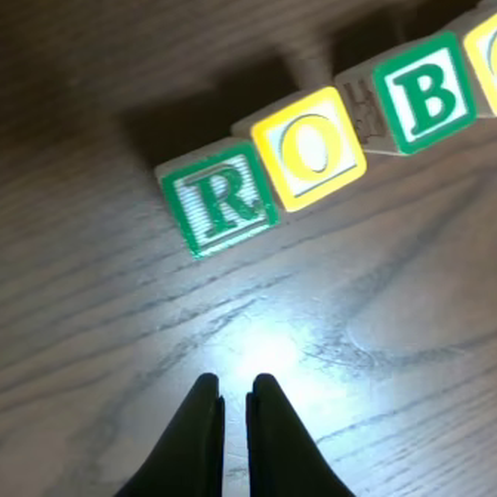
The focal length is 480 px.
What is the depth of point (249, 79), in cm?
16.7
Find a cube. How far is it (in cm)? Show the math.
Pixel: (213, 181)
Edge pixels: (175, 214), (265, 176)
Apparent size = √((265 − 175)² + (214 − 176)²) = 98 px
Physical size ≈ 2.9 cm
Depth = focal length × physical size / apparent size = 480 × 2.9 / 98 = 14.2 cm
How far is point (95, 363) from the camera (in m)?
0.178
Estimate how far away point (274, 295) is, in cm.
18.7
